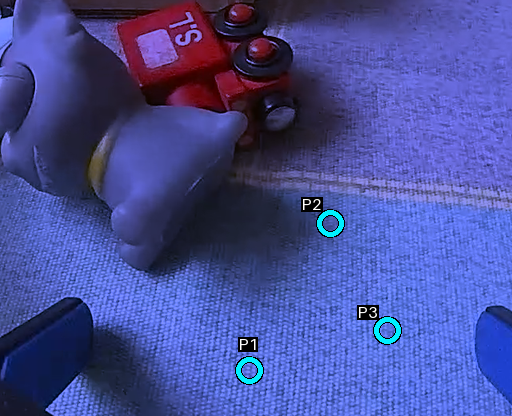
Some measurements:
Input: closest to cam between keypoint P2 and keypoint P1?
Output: keypoint P1
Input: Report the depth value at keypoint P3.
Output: about 155 mm
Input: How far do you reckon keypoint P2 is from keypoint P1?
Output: about 51 mm
